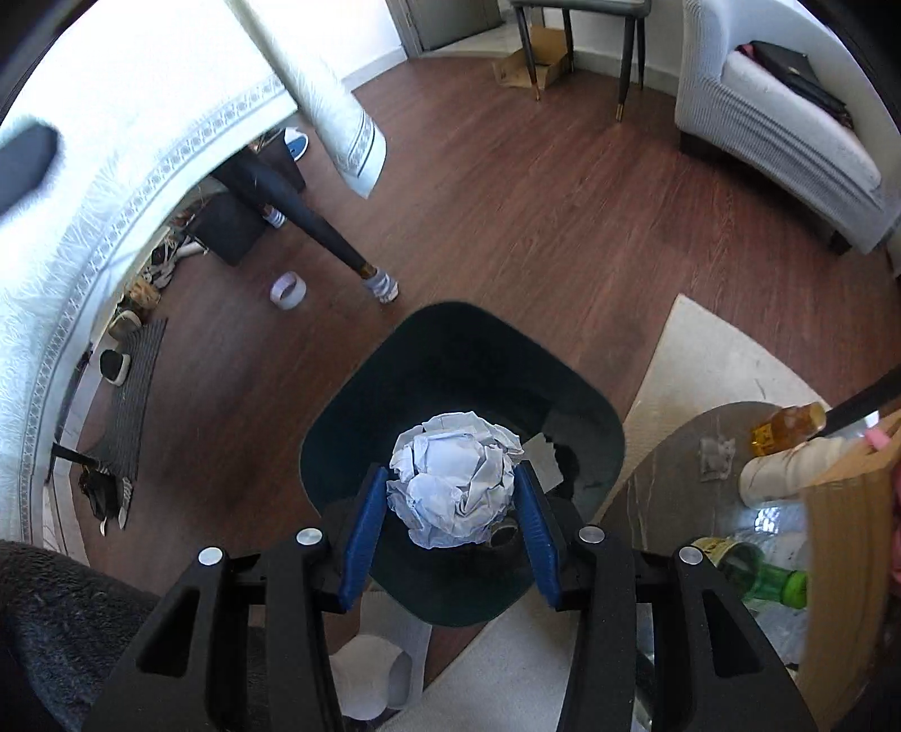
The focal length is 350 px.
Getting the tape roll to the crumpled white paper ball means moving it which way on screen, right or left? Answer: Right.
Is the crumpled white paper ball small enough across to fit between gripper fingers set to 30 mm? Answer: Nope.
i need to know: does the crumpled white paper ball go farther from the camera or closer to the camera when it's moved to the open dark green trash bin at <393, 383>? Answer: Farther.
